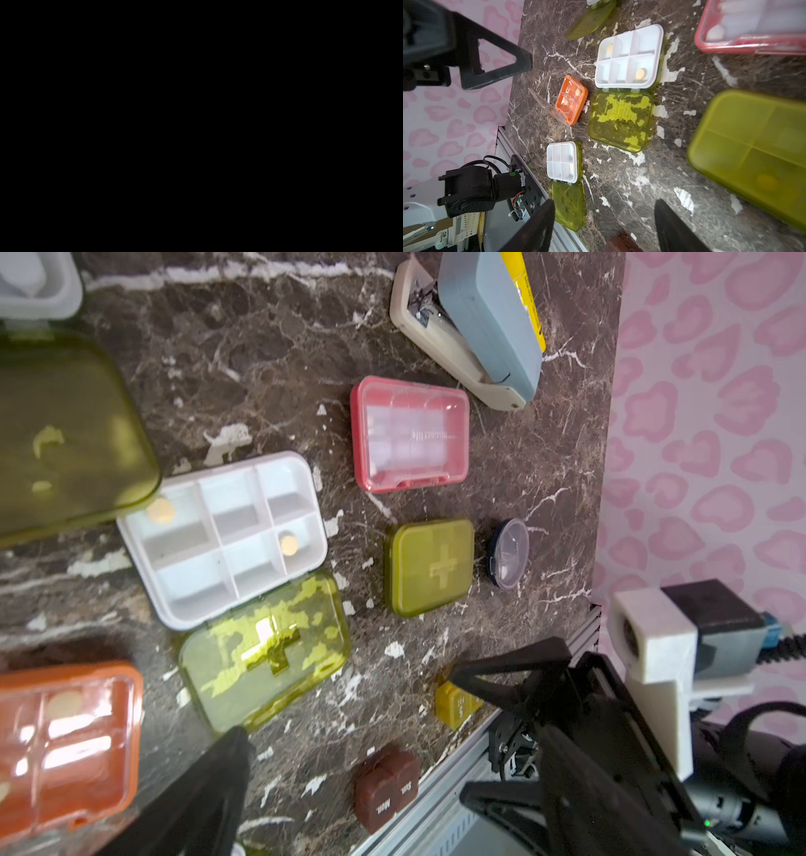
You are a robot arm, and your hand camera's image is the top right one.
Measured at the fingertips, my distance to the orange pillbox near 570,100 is 19.7 cm.
